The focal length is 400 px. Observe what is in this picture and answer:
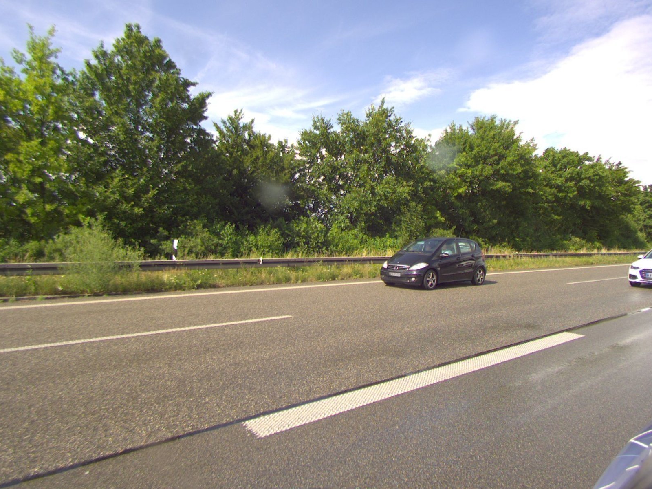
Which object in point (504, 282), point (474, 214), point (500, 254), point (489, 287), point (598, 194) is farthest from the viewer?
point (598, 194)

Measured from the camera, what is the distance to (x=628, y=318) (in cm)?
790

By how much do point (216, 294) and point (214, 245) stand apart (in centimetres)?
590

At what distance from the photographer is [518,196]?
98.2 feet

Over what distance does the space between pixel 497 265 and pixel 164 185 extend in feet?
55.6

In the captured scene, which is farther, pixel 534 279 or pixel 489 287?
pixel 534 279

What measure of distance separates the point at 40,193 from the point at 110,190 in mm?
2244

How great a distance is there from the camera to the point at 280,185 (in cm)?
2025

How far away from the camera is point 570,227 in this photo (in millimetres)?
38122

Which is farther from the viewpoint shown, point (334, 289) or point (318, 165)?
point (318, 165)

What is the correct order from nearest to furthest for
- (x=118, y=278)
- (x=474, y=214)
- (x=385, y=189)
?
(x=118, y=278) < (x=385, y=189) < (x=474, y=214)

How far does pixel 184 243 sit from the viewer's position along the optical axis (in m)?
14.3

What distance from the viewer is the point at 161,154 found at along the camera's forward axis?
1710 centimetres

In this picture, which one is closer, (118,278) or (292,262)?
(118,278)

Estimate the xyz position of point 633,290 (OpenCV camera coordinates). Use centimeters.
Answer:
(926, 134, 1243)

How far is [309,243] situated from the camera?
1832 centimetres

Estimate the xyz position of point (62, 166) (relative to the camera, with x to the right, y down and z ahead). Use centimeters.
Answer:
(-867, -246, 1308)

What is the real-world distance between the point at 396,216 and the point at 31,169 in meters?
17.4

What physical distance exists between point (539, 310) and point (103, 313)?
873 cm

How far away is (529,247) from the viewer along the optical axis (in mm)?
29904

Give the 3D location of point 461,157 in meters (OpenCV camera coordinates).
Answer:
(8.34, -5.18, 25.12)

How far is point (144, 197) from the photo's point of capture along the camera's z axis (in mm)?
14274

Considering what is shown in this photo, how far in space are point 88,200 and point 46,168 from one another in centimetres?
168
